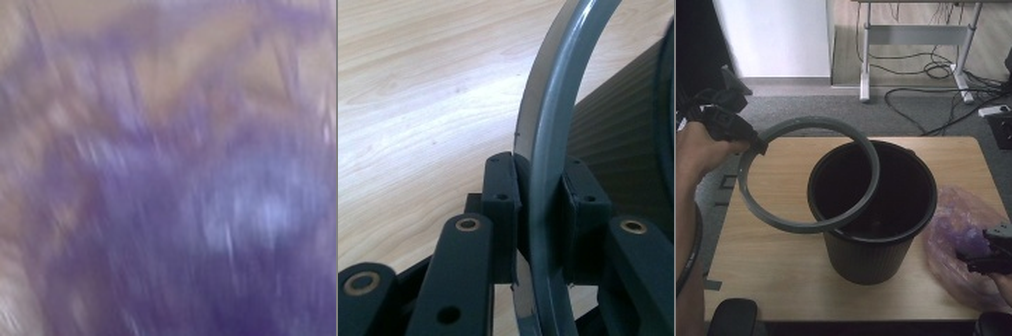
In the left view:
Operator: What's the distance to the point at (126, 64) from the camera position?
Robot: 23 centimetres
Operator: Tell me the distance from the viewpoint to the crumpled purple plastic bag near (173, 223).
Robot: 18 centimetres
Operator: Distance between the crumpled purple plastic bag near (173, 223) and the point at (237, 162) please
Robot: 4 centimetres
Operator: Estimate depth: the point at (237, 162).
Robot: 20 centimetres
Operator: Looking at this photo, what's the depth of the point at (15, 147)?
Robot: 20 centimetres
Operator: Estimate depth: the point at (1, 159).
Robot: 19 centimetres
